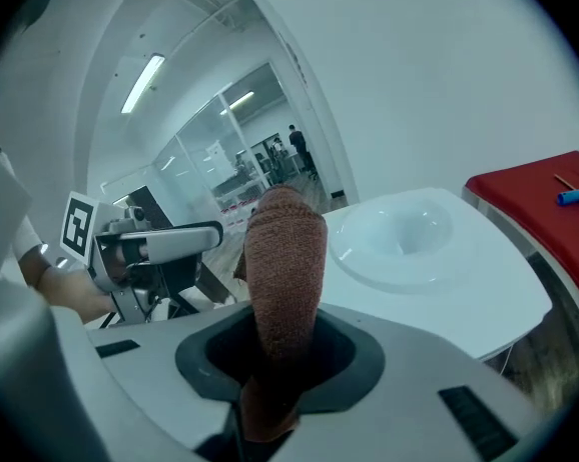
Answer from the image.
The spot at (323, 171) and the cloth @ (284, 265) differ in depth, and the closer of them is the cloth @ (284, 265).
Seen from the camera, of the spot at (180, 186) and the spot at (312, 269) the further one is the spot at (180, 186).
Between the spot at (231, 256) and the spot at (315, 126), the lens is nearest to the spot at (315, 126).
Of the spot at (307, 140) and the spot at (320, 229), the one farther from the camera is the spot at (307, 140).
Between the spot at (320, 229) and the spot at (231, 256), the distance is 250 cm.
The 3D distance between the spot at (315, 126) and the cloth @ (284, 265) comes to 234 cm.
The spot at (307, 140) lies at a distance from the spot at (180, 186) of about 314 cm.
